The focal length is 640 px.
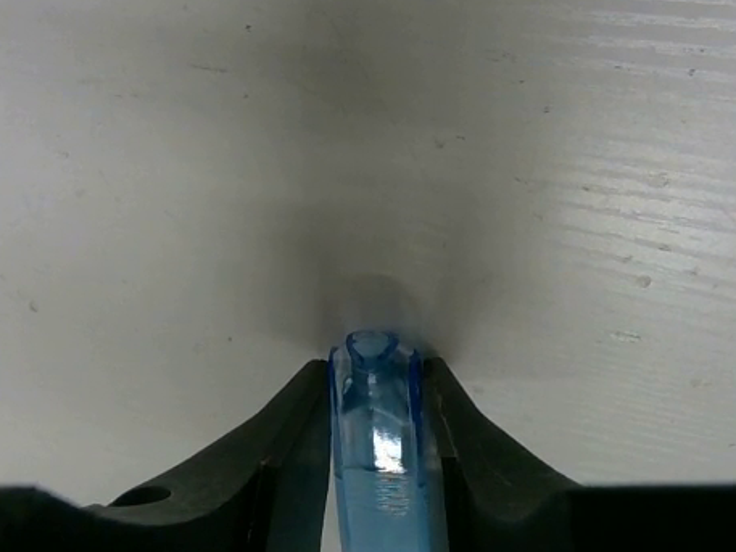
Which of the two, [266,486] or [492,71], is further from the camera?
[492,71]

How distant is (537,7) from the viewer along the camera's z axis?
103 mm

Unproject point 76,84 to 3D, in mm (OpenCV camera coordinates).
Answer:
(-57, -37, 127)

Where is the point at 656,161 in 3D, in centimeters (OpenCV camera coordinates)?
(5.2, -2.1, 11.2)

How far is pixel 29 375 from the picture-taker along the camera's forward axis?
0.178 meters

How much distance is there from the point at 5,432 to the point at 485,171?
16.5 cm

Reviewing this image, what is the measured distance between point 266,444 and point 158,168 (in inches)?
2.69

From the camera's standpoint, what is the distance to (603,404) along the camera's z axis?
0.145 meters

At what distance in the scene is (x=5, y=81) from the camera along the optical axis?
13.0cm

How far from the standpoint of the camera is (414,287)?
0.451 ft

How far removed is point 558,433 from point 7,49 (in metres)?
0.145

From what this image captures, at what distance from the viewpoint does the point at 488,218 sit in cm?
12.5

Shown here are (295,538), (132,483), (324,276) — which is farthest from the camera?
(132,483)

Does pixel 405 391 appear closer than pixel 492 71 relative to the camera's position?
No

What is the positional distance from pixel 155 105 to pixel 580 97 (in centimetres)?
8.0

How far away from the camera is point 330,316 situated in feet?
0.480

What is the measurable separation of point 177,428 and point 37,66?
0.099 m

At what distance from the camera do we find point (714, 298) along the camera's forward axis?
124 mm

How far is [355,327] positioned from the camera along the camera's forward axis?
14.7 cm

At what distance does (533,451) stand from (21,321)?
0.135 metres

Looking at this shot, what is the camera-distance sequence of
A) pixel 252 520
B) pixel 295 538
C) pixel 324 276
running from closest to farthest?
pixel 252 520, pixel 295 538, pixel 324 276

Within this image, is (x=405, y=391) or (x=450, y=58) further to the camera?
(x=405, y=391)

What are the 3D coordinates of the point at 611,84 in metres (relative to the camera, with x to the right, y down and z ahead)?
(0.041, -0.033, 0.107)
